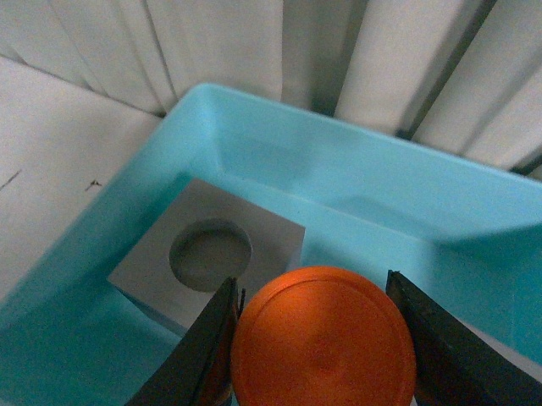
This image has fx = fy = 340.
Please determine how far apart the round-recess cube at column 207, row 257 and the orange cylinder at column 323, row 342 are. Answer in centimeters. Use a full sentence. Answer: A string stretched from the round-recess cube at column 207, row 257 to the orange cylinder at column 323, row 342 would measure 14.5 centimeters.
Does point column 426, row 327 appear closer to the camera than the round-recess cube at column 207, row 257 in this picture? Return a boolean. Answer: True
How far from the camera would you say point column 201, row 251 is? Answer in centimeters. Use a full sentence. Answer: Seen from the camera, point column 201, row 251 lies at a depth of 21.9 centimeters.
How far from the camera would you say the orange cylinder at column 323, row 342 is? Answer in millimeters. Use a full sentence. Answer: From the viewpoint of this photo, the orange cylinder at column 323, row 342 is 81 millimeters away.
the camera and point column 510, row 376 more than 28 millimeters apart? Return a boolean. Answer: True
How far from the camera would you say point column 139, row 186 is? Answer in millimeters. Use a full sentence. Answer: Measured from the camera, point column 139, row 186 is 243 millimeters away.
